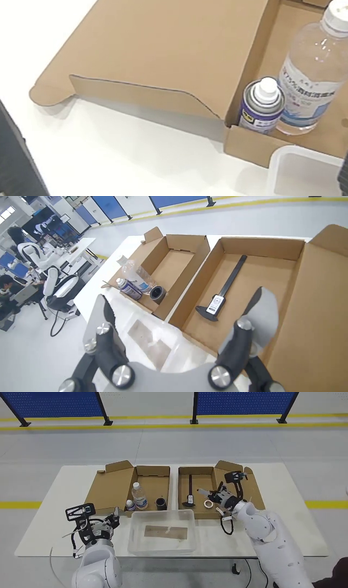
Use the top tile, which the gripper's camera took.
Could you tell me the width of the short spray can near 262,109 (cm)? Looks like 4 cm.
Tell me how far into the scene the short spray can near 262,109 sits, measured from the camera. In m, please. I'd estimate 0.34 m.
